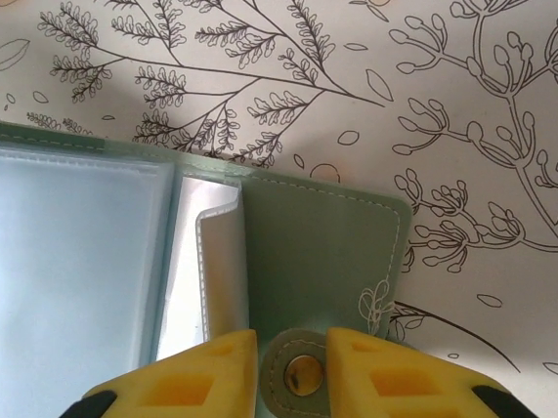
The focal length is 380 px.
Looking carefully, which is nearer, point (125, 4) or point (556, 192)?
point (556, 192)

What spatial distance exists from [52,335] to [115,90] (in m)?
0.081

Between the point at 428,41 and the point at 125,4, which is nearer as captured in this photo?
the point at 428,41

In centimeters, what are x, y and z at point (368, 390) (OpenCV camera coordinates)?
(1.5, 3.0, 6.4)

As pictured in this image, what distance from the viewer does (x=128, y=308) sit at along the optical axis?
0.382 feet

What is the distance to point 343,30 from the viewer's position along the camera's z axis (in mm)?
110

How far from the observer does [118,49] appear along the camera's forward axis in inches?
5.04

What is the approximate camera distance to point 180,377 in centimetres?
7.2

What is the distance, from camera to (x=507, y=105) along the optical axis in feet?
0.332

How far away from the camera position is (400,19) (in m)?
0.106

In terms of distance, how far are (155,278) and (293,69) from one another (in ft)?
0.248

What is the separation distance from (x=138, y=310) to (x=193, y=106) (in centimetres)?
6.6

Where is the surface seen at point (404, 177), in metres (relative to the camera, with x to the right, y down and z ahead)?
(0.036, -0.009, 0.110)

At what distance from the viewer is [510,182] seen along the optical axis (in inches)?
4.05

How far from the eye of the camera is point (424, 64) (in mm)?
105

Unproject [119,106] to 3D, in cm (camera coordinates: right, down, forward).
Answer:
(-5.4, -3.5, 13.0)

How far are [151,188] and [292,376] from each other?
0.212 ft

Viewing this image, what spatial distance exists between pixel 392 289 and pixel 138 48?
11.2 centimetres

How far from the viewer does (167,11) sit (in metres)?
0.122

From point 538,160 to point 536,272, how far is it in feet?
0.102
